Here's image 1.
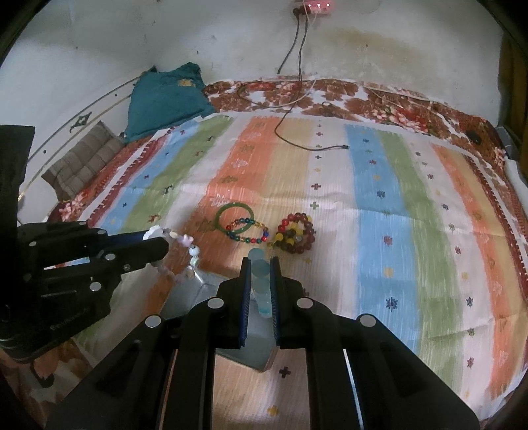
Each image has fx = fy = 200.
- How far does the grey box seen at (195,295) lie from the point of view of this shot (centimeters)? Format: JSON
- {"answer_cm": 26.2}
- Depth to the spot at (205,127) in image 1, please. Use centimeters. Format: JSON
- {"answer_cm": 65.0}
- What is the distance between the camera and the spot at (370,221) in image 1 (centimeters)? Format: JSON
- {"answer_cm": 33.4}
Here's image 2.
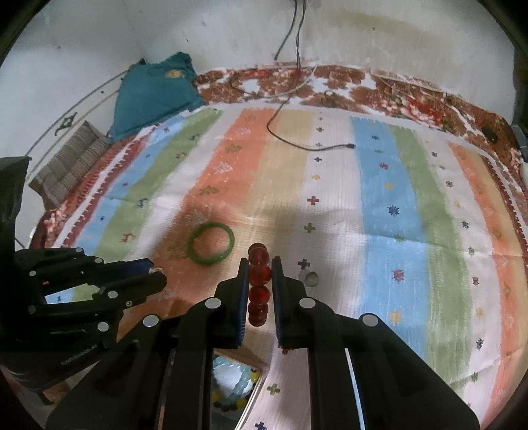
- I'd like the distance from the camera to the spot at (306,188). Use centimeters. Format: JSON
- {"answer_cm": 34.9}
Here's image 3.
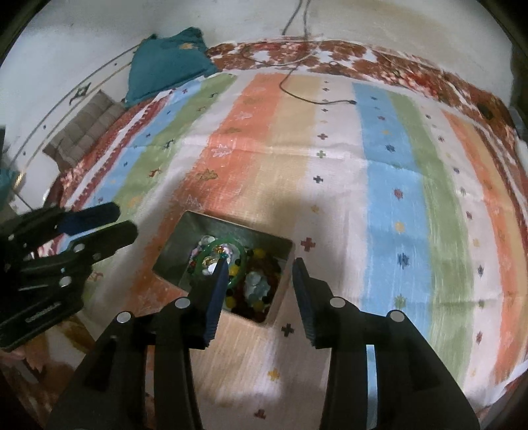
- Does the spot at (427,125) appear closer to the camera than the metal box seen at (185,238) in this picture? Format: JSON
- {"answer": false}
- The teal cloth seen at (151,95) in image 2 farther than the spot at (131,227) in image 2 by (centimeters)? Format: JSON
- {"answer_cm": 27.6}
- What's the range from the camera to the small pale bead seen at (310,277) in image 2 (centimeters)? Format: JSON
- {"answer_cm": 25.5}
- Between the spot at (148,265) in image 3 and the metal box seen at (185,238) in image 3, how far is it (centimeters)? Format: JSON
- {"answer_cm": 8.7}
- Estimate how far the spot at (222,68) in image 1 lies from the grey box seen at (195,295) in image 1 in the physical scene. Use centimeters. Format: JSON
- {"answer_cm": 109.7}
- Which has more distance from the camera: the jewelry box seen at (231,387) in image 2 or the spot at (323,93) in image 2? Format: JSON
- {"answer": "spot at (323,93) in image 2"}
